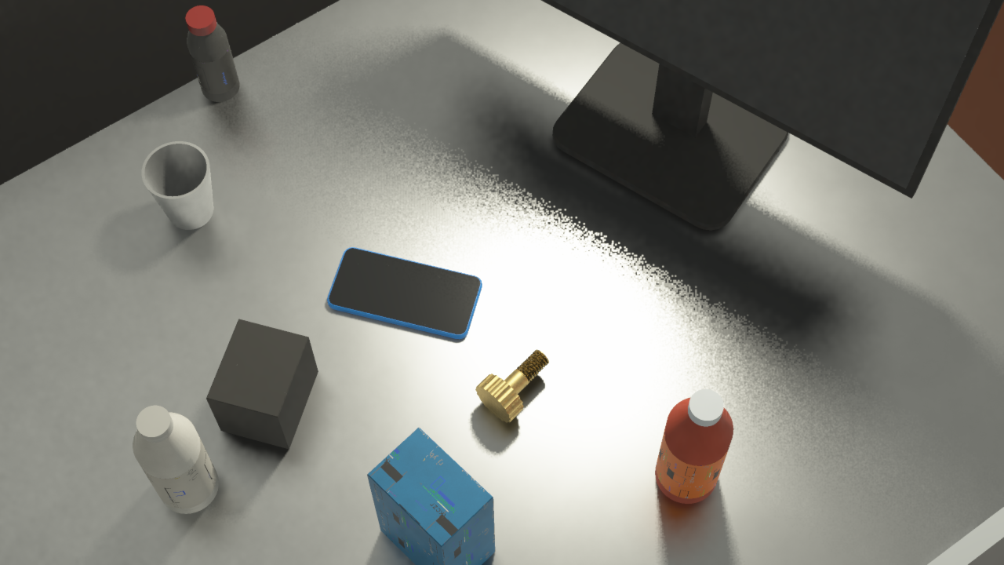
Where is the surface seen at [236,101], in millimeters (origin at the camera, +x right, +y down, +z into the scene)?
(-295, -201, 1656)

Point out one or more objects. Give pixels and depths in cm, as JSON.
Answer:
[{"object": "bottle", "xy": [175, 460], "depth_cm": 133.0}, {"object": "cup", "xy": [180, 178], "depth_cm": 157.8}]

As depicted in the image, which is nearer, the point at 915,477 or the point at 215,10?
the point at 915,477

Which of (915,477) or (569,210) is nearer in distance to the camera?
(915,477)

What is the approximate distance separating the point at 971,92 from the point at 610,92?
1.17m

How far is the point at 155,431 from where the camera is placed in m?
1.30

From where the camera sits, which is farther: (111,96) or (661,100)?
(111,96)

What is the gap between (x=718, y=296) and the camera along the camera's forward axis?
1540mm

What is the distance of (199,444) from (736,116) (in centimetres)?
68.2

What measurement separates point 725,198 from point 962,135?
111.9 centimetres

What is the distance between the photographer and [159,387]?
149.6 cm

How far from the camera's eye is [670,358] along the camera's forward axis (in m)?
1.51

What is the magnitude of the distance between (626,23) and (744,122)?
201 mm

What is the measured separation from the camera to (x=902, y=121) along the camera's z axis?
1.37 m

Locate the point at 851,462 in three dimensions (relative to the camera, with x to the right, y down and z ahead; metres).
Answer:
(0.341, 0.176, 1.454)

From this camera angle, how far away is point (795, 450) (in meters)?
1.46

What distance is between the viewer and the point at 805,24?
135.0 centimetres

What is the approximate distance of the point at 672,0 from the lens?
143.8cm
